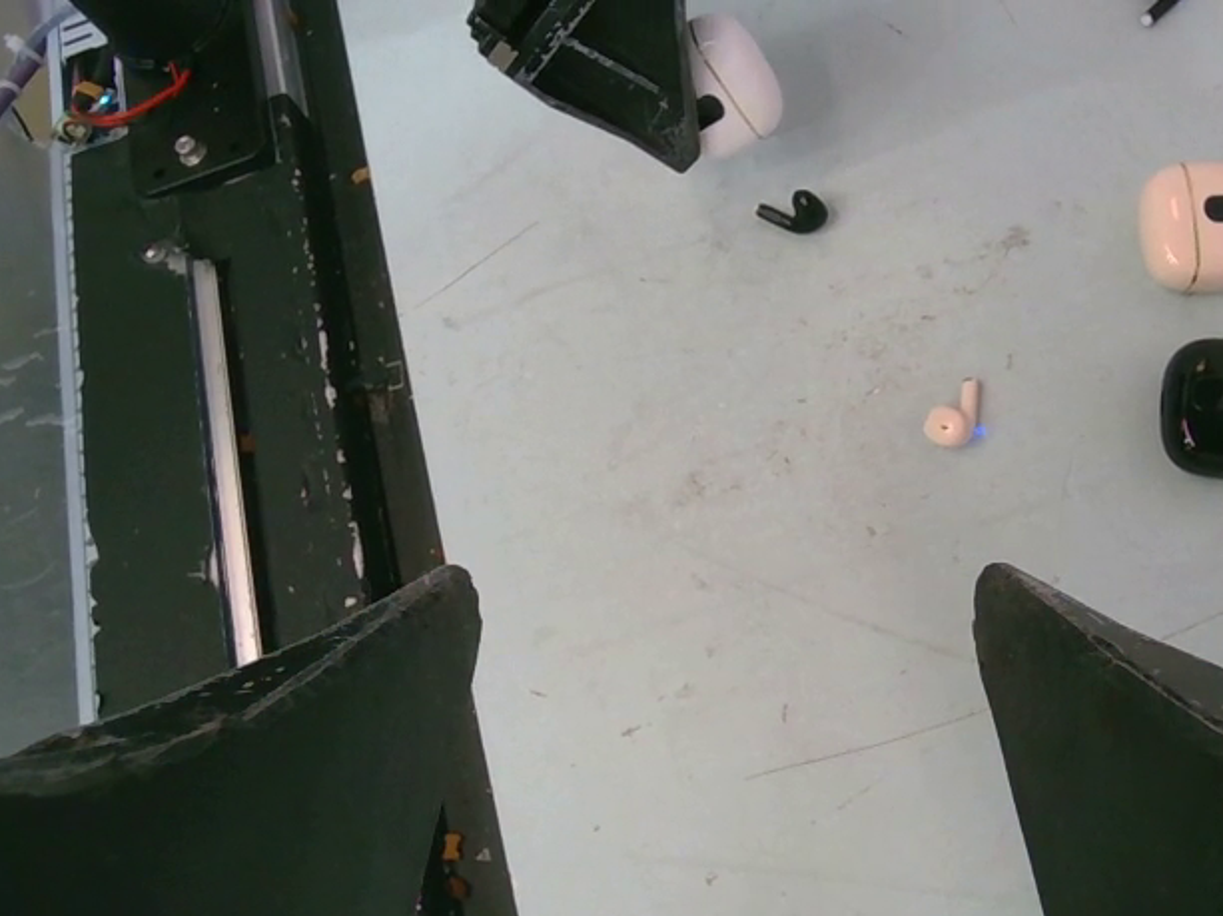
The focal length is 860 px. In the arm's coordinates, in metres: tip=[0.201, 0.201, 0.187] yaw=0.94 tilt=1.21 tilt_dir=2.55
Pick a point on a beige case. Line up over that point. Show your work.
Beige case: pixel (1202, 228)
Where the gripper would land: (785, 682)
Offset right in the picture: about 0.165 m
Offset up in the picture: about 0.163 m
Picture right, in the arm's axes = (cos(yaw), sin(yaw)) = (cos(0.94), sin(0.94)) = (0.590, 0.808)
Picture up, in the arm's axes = (-sin(yaw), cos(yaw)) = (-0.808, 0.590)
Move = offset right * picture right + offset up * picture up = 0.165 * (0.590, 0.808) + 0.163 * (-0.808, 0.590) = (-0.034, 0.229) m
New position = tip + move = (0.201, 0.201) + (-0.034, 0.229) = (0.167, 0.430) m
Distance to move = sqrt((-0.034)^2 + 0.229^2) = 0.232 m
Lined up to begin with (within 0.02 m)? 0.232 >= 0.02, so no
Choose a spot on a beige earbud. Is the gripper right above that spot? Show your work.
Beige earbud: pixel (950, 428)
Where the gripper would land: (785, 682)
Offset right in the picture: about 0.066 m
Offset up in the picture: about 0.091 m
Picture right, in the arm's axes = (cos(yaw), sin(yaw)) = (cos(0.94), sin(0.94)) = (0.590, 0.808)
Picture up, in the arm's axes = (-sin(yaw), cos(yaw)) = (-0.808, 0.590)
Move = offset right * picture right + offset up * picture up = 0.066 * (0.590, 0.808) + 0.091 * (-0.808, 0.590) = (-0.035, 0.107) m
New position = tip + move = (0.201, 0.201) + (-0.035, 0.107) = (0.166, 0.308) m
Distance to move = sqrt((-0.035)^2 + 0.107^2) = 0.113 m
Lined up (within 0.02 m)? 0.113 >= 0.02, so no
